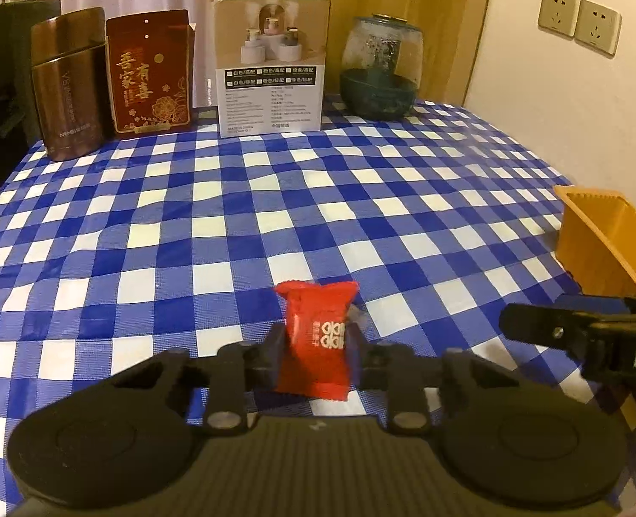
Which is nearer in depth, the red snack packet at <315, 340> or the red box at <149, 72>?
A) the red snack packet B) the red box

A) the red snack packet

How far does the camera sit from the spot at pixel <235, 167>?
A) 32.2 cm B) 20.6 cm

A) 32.2 cm

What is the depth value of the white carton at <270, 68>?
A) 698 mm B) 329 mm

B) 329 mm

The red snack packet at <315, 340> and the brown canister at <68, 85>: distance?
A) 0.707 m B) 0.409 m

B) 0.409 m

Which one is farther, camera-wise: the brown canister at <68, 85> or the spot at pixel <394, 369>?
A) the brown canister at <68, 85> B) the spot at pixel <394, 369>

A) the brown canister at <68, 85>

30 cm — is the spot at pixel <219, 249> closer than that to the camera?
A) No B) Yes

B) Yes

